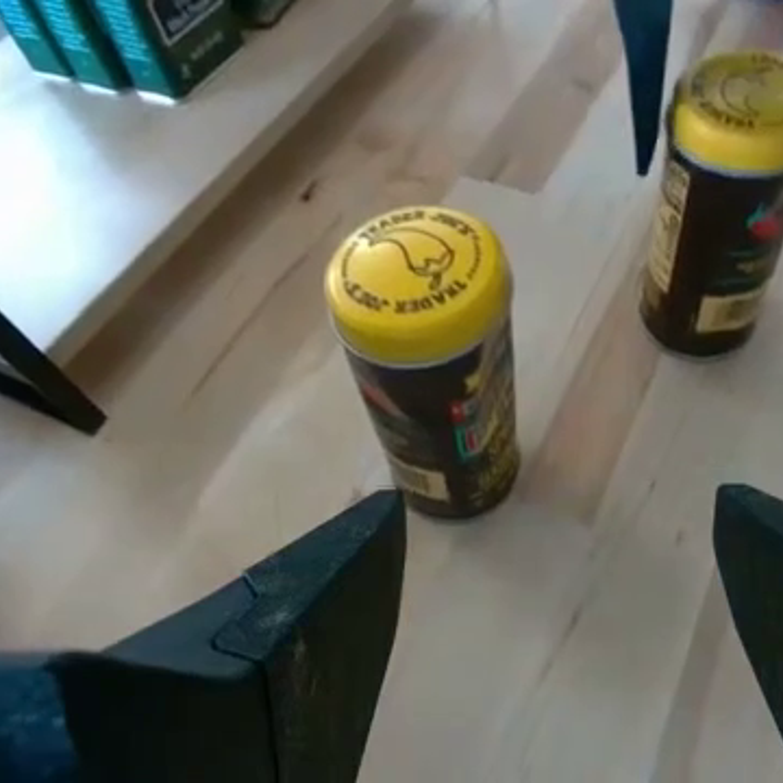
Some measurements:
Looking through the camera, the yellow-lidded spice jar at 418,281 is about 7 inches away.
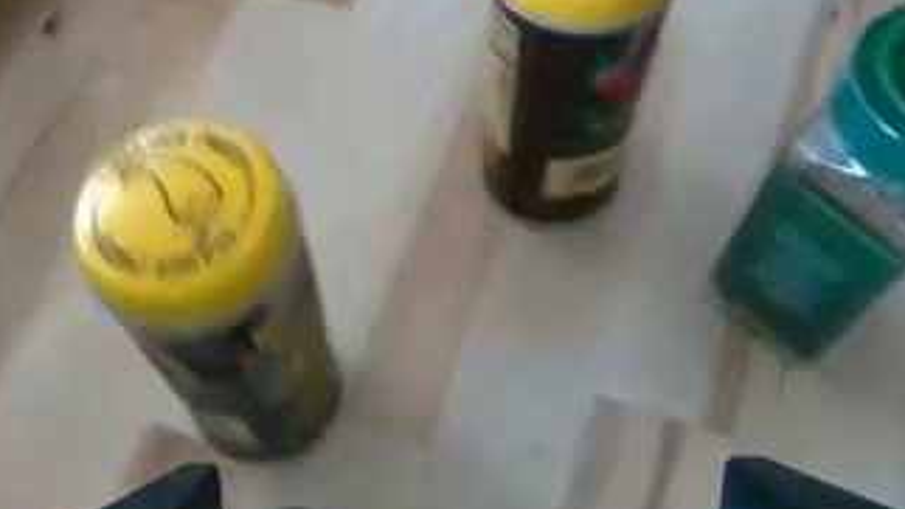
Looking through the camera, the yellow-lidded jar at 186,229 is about 8 inches away.
